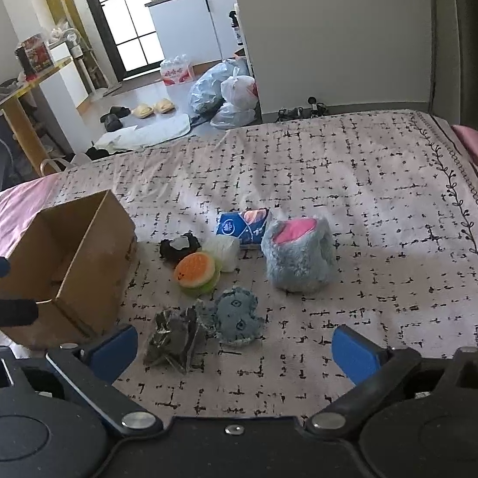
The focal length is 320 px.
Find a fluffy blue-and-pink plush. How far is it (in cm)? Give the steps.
Pixel: (299, 255)
Edges: (295, 218), (301, 293)
Apparent size = √((301 - 295)² + (293 - 218)²) = 75 px
Actual size ≈ 8.3 cm
Distance = focal length × actual size / apparent size = 320 × 8.3 / 75 = 35.4 cm
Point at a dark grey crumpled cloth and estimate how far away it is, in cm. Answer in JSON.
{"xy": [174, 339], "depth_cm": 31.9}
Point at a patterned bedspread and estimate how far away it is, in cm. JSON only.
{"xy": [356, 172], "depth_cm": 48.0}
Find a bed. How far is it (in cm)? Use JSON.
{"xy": [225, 174], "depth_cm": 57.0}
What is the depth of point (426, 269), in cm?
33.8
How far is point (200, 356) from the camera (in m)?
0.328
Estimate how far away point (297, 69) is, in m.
1.373
